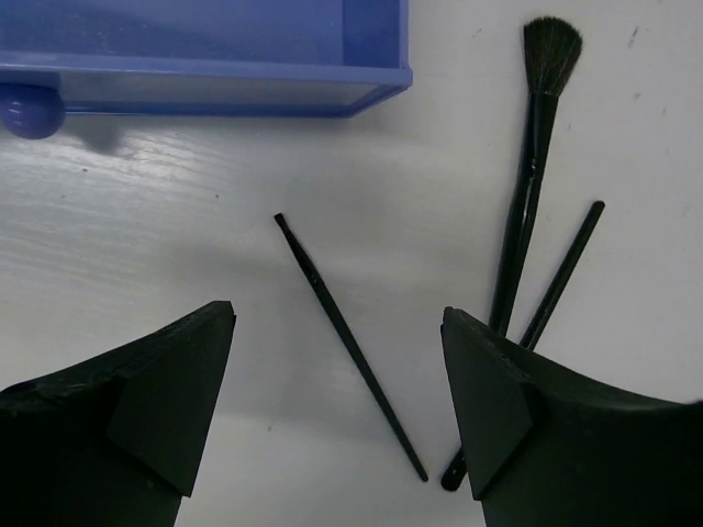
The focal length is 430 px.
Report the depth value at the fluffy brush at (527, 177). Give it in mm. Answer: 211 millimetres.
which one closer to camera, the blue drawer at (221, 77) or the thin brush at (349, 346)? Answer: The blue drawer.
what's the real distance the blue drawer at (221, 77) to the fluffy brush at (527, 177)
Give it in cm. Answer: 15.5 centimetres.
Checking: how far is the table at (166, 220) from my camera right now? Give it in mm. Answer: 183 millimetres.
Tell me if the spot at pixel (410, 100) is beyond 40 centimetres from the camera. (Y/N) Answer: N.
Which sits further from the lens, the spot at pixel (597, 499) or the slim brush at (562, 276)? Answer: The slim brush at (562, 276).
